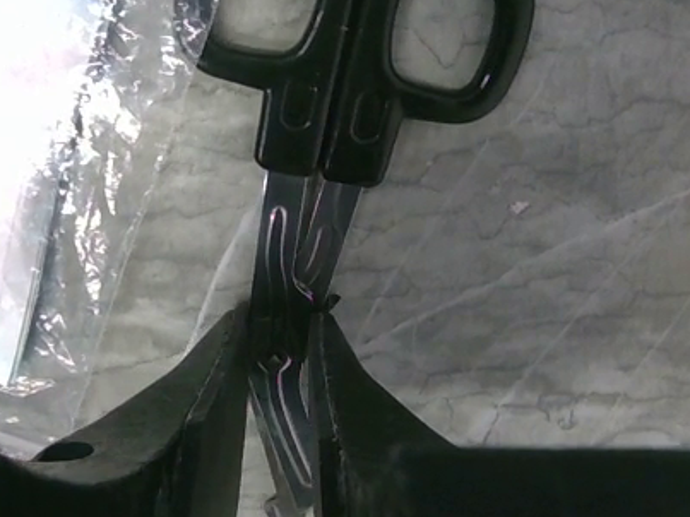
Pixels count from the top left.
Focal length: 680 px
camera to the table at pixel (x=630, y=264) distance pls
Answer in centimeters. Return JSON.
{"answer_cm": 14.8}
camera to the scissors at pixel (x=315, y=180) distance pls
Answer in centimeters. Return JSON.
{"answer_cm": 13.1}
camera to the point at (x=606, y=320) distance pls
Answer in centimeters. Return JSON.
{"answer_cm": 15.5}
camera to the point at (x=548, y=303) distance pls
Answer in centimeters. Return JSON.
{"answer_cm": 15.2}
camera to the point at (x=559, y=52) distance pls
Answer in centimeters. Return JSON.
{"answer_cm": 12.6}
